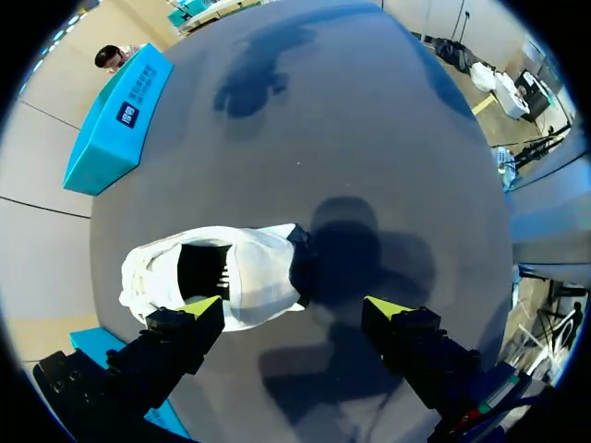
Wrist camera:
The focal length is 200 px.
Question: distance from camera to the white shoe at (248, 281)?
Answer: approx. 11 centimetres

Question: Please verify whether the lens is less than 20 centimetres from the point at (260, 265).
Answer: yes

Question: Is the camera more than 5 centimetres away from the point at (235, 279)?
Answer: yes

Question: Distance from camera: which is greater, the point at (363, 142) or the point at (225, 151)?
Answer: the point at (225, 151)

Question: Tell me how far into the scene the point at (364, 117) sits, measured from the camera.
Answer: approx. 21 centimetres

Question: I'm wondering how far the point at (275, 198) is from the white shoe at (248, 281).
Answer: approx. 13 centimetres

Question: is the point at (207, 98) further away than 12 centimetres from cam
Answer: yes

